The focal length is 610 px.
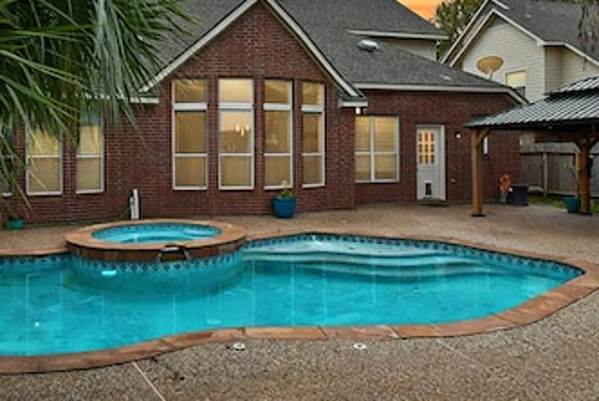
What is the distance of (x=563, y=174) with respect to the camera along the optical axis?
19953 millimetres

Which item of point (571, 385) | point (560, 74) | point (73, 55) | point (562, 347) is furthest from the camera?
point (560, 74)

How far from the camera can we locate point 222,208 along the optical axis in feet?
49.1

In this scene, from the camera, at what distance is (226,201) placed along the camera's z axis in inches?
589

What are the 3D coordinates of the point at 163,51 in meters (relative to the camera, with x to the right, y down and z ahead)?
(-3.33, -3.63, 14.31)

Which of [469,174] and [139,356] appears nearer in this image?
[139,356]

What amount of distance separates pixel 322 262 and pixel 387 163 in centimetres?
777

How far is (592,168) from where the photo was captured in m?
19.0

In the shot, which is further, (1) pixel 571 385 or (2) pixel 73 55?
(1) pixel 571 385

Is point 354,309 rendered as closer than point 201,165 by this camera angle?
Yes

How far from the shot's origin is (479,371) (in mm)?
5267

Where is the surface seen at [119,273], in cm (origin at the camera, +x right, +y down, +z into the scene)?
(-294, 118, 974)

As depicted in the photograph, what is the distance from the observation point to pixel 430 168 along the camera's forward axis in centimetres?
1922

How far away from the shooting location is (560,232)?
13.6 metres

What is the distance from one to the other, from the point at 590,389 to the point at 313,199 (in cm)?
1130

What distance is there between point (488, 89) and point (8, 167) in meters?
18.1

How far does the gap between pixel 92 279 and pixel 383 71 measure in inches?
472

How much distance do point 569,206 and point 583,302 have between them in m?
9.93

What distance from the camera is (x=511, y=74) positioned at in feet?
80.2

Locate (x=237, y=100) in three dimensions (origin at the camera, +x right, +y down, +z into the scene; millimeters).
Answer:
(-1558, -2480, 14774)

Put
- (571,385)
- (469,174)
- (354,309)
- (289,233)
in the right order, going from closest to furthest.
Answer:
(571,385) < (354,309) < (289,233) < (469,174)

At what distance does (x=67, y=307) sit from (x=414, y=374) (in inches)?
208

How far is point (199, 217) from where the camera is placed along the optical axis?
577 inches
